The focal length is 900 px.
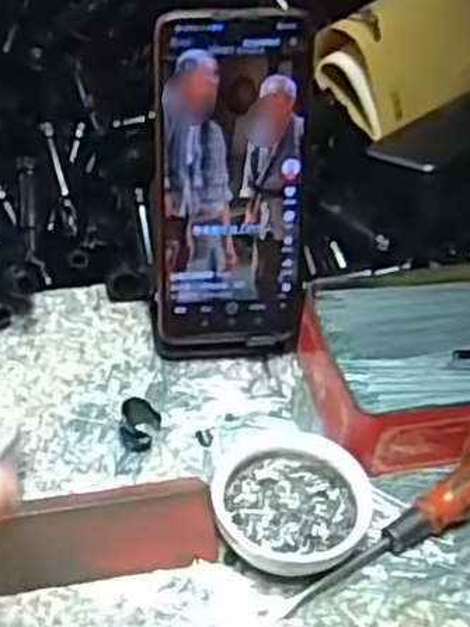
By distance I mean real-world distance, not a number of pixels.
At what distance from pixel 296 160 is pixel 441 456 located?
0.168 metres

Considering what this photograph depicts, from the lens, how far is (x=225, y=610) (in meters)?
0.398

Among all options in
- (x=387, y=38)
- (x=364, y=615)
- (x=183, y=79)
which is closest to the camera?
(x=364, y=615)

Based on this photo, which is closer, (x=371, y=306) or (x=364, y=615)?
(x=364, y=615)

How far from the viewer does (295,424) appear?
19.10 inches

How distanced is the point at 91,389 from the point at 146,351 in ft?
0.139

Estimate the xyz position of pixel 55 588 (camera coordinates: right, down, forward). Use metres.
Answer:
(-0.082, 0.127, 0.401)

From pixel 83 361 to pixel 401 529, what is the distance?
0.652 ft

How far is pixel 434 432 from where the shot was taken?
44.5 centimetres

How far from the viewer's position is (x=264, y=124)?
467 millimetres

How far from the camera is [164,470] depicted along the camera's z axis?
0.453 m

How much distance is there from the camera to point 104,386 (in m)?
0.495

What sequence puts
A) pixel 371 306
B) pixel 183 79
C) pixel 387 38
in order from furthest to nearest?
pixel 387 38
pixel 371 306
pixel 183 79

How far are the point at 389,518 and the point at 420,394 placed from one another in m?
0.066

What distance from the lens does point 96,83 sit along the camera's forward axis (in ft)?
1.854

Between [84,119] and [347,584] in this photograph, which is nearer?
[347,584]

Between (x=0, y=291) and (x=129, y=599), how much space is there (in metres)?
0.209

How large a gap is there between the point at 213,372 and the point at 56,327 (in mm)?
98

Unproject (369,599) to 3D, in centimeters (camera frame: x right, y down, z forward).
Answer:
(6.1, 13.1, 40.9)

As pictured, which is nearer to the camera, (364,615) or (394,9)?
(364,615)

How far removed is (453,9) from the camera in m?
0.671

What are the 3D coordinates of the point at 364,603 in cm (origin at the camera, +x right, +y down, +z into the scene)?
(5.9, 13.3, 40.7)

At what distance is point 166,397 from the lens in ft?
1.618
